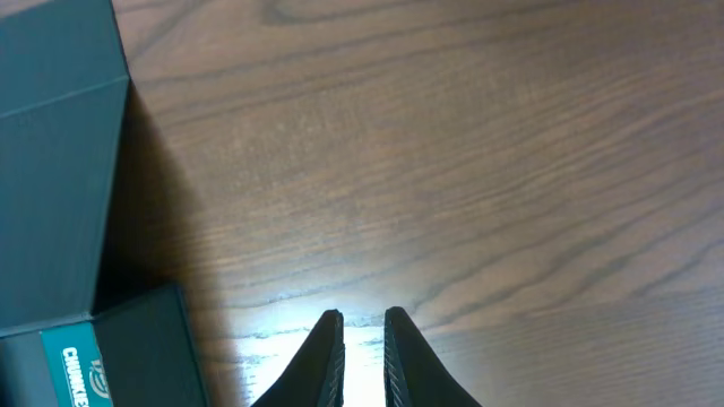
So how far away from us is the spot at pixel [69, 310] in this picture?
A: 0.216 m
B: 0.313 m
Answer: A
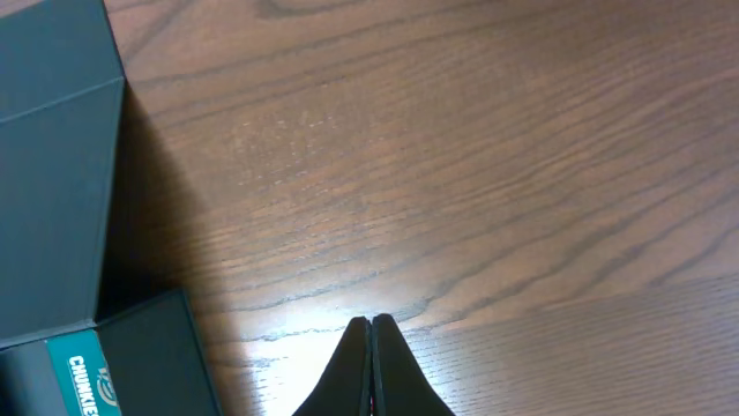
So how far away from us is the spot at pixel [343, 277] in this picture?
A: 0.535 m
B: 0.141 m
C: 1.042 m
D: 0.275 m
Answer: D
